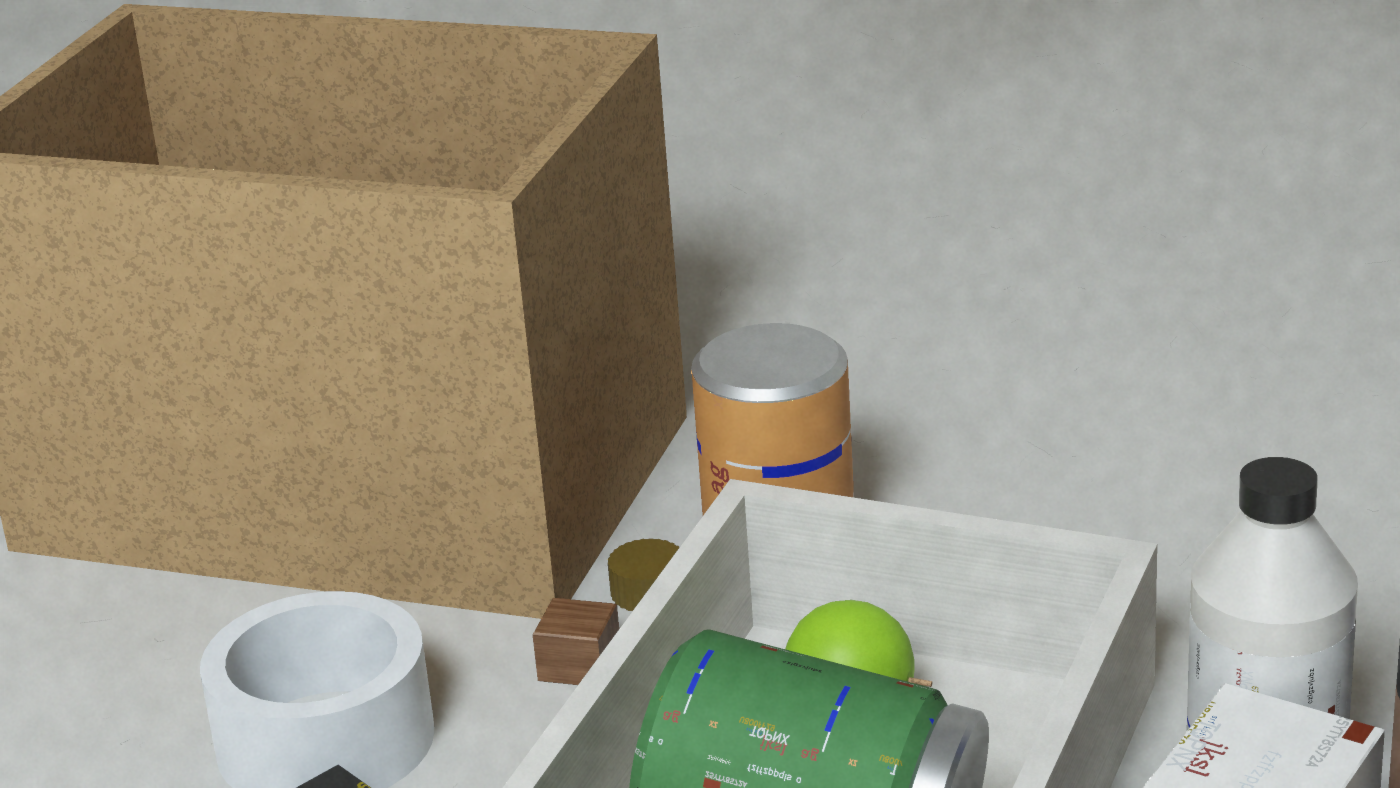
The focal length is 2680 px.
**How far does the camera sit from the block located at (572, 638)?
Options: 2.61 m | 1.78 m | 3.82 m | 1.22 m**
1.22 m

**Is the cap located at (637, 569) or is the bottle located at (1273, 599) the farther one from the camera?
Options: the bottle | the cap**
the cap

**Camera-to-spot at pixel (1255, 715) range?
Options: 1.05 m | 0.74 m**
1.05 m

